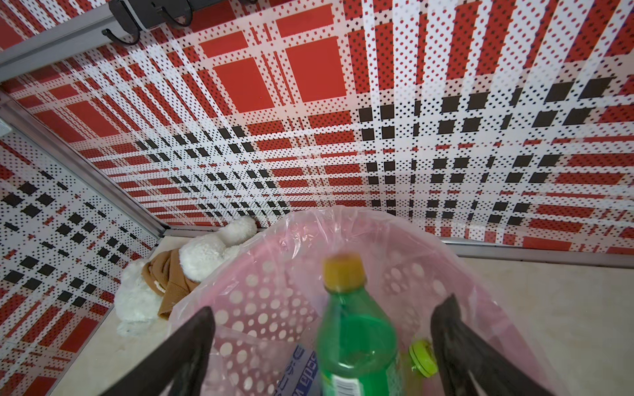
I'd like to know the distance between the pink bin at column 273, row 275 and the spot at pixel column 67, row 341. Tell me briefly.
68.5 cm or so.
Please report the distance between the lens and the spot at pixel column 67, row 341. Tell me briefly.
Close to 53.8 cm.
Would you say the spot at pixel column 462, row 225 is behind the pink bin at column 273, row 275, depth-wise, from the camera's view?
yep
